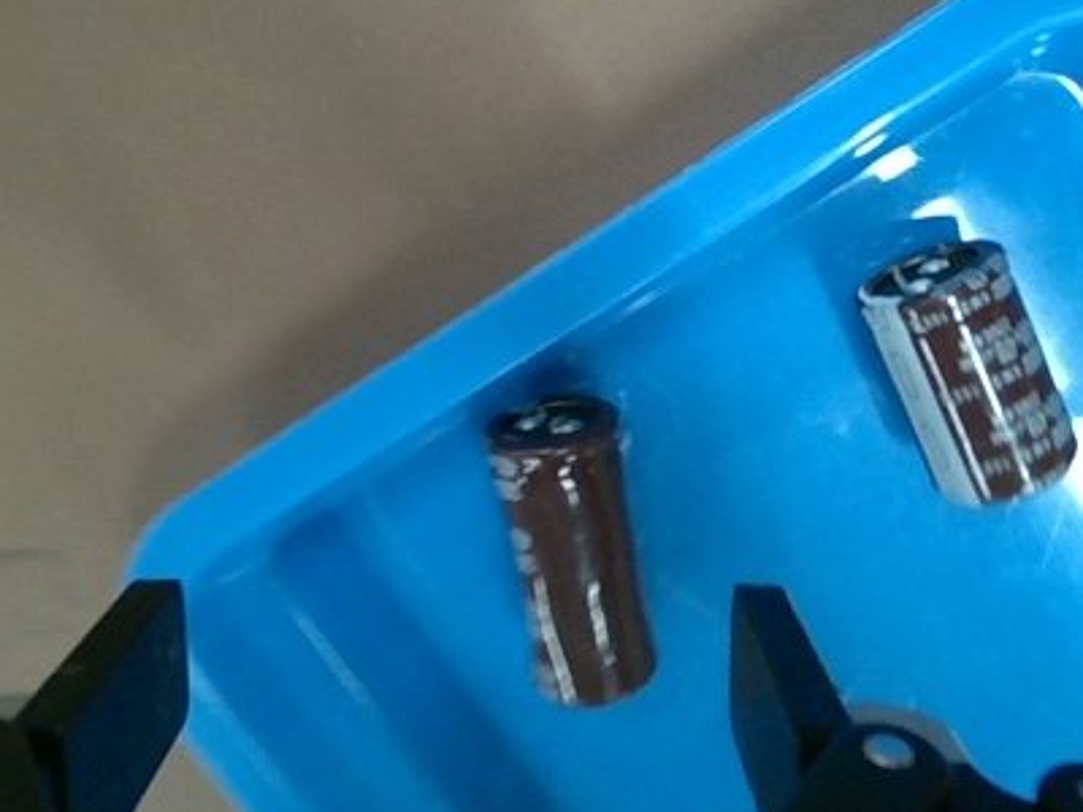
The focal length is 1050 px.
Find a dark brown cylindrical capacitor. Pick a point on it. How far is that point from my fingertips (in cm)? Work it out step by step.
Where the fingertips would meet: at (457, 651), depth ≈ 16.4 cm
Dark brown cylindrical capacitor: at (567, 539), depth ≈ 21.7 cm
Forward = object depth - fingertip depth = 21.7 - 16.4 = 5.3 cm
Right of the fingertips ≈ 1.9 cm
Down from the fingertips ≈ -0.3 cm
Straight-line distance = sqrt(forward^2 + right^2 + down^2) = sqrt(5.3^2 + 1.9^2 + (-0.3)^2) = 5.6 cm
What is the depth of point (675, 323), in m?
0.23
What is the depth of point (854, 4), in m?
0.22
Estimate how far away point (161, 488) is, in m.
0.26
